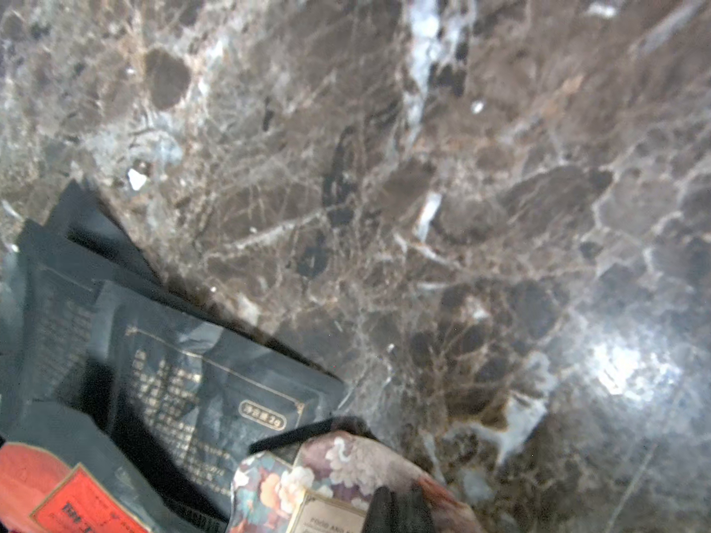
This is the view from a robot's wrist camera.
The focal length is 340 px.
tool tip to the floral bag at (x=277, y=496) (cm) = 3.5
